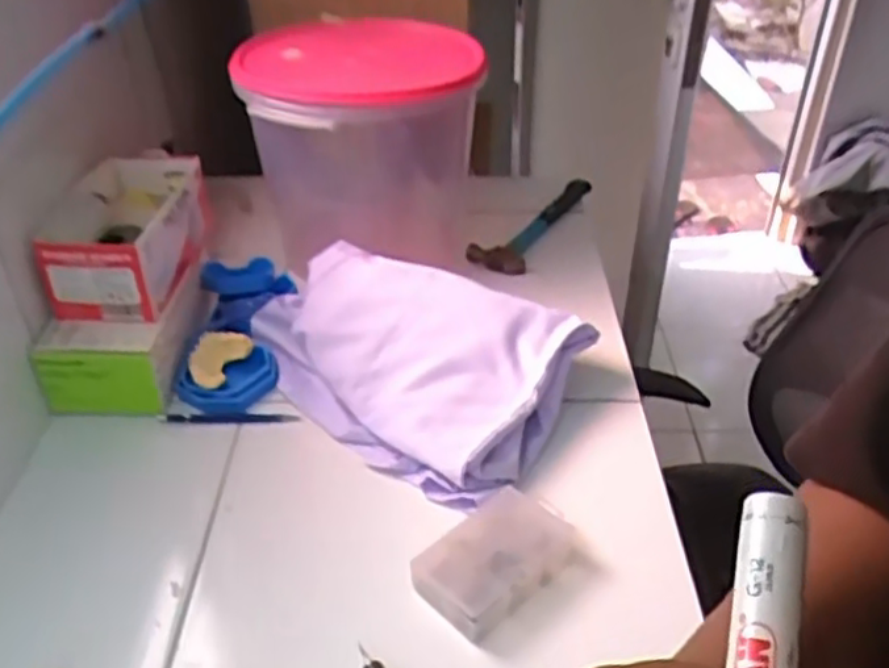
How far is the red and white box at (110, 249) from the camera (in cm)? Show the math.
Edges: (32, 241), (205, 241)
True size across the view ~ 18.3 cm
Size in the image = 205 - 32 = 173 px
Focal length ~ 810 px
Depth = focal length * true size / size in the image = 810 * 18.3 / 173 = 85.7 cm
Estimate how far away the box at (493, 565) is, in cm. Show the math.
Edges: (435, 609), (553, 507)
True size across the view ~ 12.4 cm
Size in the image = sqrt((553 - 435)**2 + (609 - 507)**2) = 156 px
Depth = focal length * true size / size in the image = 810 * 12.4 / 156 = 64.4 cm
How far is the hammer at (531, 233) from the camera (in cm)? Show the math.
Edges: (469, 261), (591, 186)
True size across the view ~ 20.0 cm
Size in the image = sqrt((591 - 469)**2 + (261 - 186)**2) = 143 px
Depth = focal length * true size / size in the image = 810 * 20.0 / 143 = 113.3 cm
